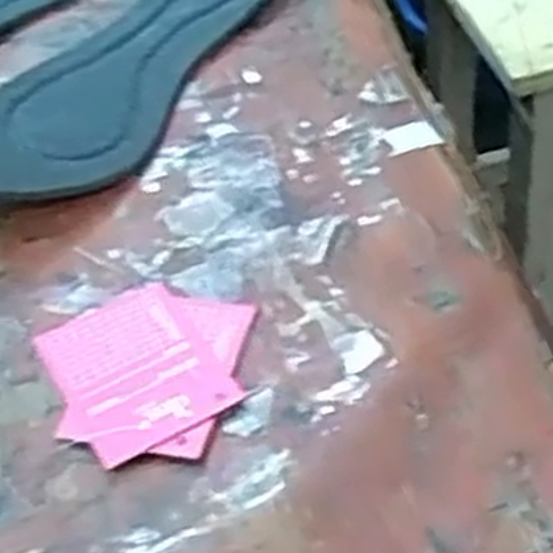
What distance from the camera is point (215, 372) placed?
0.429 meters

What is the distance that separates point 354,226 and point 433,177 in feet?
0.148

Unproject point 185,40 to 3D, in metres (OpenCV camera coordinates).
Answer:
(-0.045, -0.118, 0.570)

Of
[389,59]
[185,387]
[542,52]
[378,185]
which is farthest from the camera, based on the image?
[542,52]

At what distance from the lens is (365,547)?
0.374m

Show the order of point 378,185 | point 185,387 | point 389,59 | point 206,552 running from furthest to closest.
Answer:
point 389,59
point 378,185
point 185,387
point 206,552

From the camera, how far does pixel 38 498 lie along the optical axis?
0.403 metres

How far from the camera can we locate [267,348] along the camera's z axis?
0.435 metres

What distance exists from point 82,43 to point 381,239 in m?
0.211

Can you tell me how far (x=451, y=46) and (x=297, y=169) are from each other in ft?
2.300

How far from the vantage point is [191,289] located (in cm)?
46.2

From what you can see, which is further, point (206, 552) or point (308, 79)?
point (308, 79)

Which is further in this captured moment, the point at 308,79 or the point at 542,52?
the point at 542,52

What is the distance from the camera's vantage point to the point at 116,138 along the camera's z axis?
1.725 feet

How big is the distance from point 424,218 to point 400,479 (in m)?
0.127

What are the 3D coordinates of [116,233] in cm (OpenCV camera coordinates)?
(-6.8, -1.9, 49.0)

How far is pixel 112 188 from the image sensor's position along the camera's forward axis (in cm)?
50.4

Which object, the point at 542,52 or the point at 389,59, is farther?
the point at 542,52

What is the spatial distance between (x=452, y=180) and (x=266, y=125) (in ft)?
0.320

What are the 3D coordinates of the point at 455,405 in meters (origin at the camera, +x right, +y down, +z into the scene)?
(0.066, 0.047, 0.406)

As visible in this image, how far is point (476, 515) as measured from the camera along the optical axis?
37.8 cm

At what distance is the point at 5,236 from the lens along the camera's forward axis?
494 mm

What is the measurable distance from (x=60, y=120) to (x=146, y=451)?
191 mm
